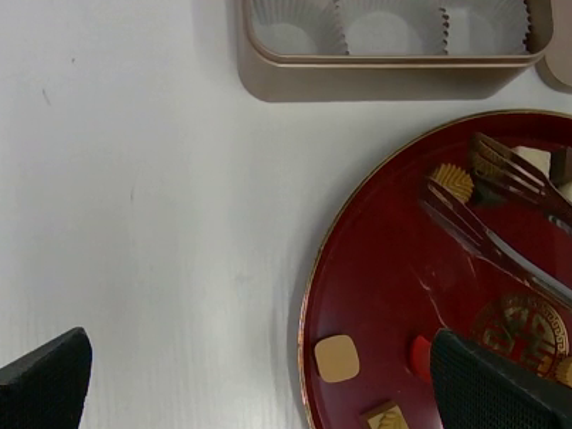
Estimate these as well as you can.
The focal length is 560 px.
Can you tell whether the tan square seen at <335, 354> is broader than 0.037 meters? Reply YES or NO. NO
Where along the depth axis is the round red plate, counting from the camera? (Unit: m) approx. 0.356 meters
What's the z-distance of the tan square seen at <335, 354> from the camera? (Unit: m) approx. 0.340 meters
